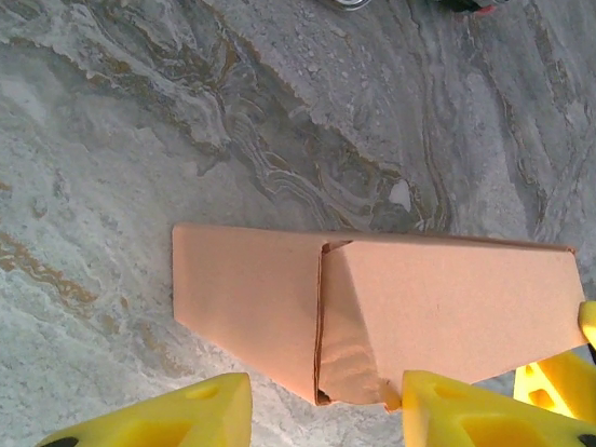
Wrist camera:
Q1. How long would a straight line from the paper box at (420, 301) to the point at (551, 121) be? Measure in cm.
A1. 36.7cm.

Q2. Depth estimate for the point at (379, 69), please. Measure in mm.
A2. 256mm.

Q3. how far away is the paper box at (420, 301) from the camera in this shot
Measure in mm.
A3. 116mm.

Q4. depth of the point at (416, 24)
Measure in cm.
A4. 27.5cm.

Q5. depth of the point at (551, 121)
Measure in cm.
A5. 39.4cm.

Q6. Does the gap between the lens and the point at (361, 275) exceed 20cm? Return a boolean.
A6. False

